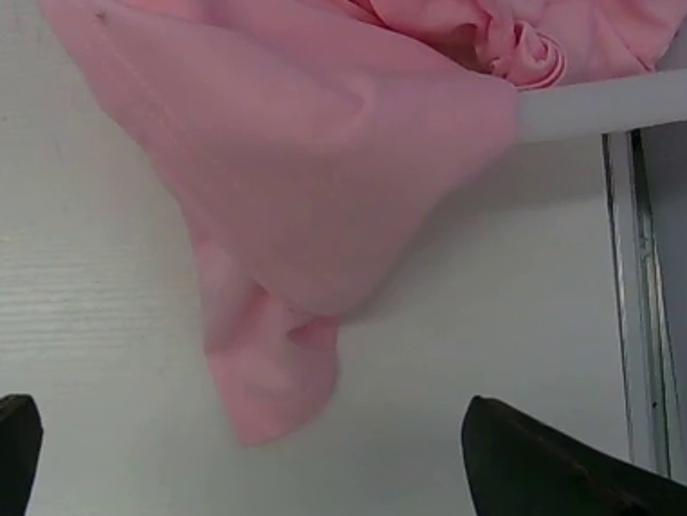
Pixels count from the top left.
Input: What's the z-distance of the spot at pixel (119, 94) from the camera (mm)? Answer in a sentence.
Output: Looking through the camera, the spot at pixel (119, 94) is about 220 mm away.
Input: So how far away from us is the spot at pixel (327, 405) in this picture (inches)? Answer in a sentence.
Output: The spot at pixel (327, 405) has a depth from the camera of 12.5 in.
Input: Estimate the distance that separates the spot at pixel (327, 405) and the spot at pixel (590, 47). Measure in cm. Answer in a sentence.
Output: As the crow flies, the spot at pixel (327, 405) to the spot at pixel (590, 47) is 19.1 cm.
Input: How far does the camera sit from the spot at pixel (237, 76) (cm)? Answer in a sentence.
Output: The distance from the camera to the spot at pixel (237, 76) is 20.9 cm.
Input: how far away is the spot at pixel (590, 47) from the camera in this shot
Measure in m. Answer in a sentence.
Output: From the lens, the spot at pixel (590, 47) is about 0.324 m away.
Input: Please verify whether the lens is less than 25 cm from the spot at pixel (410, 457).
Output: Nope
